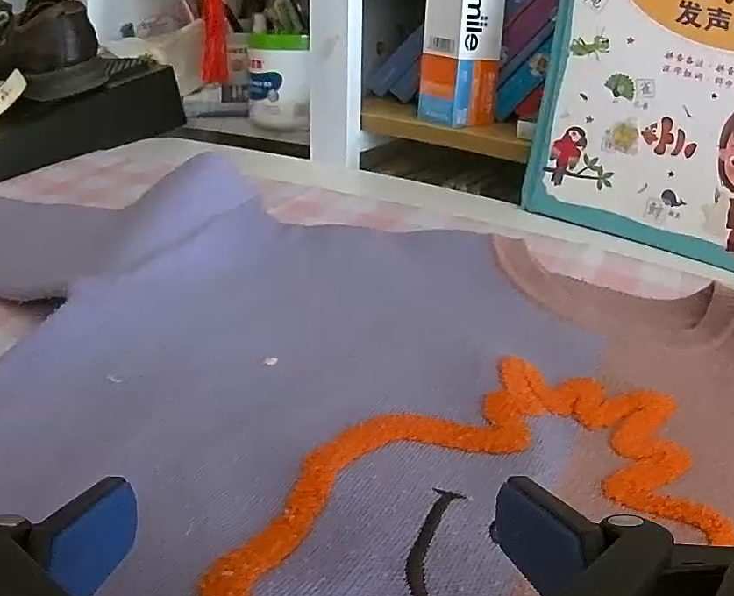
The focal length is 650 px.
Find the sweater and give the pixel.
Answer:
(245, 359)

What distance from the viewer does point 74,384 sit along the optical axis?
23.1 centimetres

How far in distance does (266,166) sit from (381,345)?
31.1 cm

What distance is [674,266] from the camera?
39.5 cm

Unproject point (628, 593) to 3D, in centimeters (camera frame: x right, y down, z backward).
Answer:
(3.2, 3.5, -6.9)

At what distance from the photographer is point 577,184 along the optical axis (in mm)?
444

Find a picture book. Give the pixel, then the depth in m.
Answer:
(701, 79), 0.394 m

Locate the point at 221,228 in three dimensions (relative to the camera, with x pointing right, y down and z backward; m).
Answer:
(-0.075, -0.037, -0.335)

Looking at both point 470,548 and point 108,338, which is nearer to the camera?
point 470,548

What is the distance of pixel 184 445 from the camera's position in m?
0.21

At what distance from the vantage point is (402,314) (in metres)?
0.30

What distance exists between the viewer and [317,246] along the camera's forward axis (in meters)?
0.35

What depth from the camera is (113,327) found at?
0.847ft

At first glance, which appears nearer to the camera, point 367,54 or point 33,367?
point 33,367

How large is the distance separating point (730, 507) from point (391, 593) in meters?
0.12

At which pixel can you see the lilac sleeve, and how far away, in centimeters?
(53, 236), 36.6 centimeters

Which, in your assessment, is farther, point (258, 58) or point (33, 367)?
point (258, 58)

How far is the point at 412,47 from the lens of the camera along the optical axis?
523 mm

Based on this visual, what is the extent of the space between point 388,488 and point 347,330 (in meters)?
0.10

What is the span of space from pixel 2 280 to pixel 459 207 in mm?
308
